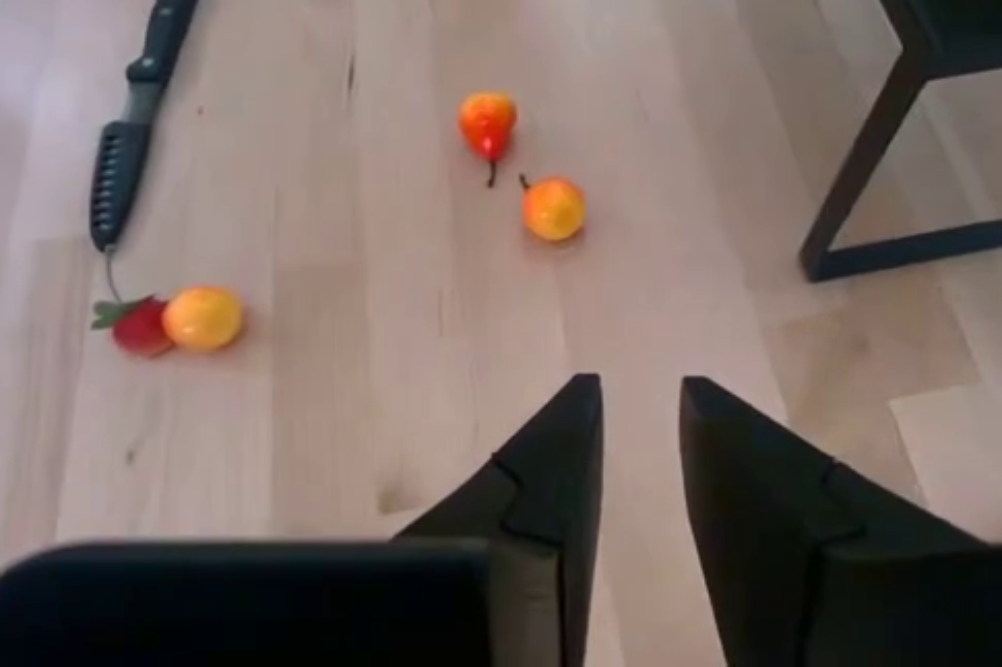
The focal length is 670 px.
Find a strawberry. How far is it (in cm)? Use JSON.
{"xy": [135, 319], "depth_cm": 31.3}
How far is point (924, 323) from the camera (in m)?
0.324
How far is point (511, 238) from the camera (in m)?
0.348
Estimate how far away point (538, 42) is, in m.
0.403
